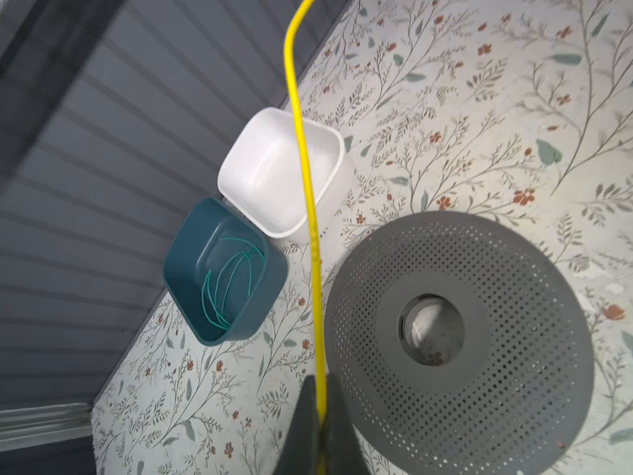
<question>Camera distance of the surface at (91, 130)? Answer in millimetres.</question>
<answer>420 millimeters</answer>
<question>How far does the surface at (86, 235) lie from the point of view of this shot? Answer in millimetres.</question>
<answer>478 millimeters</answer>
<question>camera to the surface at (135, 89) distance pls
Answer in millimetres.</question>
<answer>432 millimeters</answer>
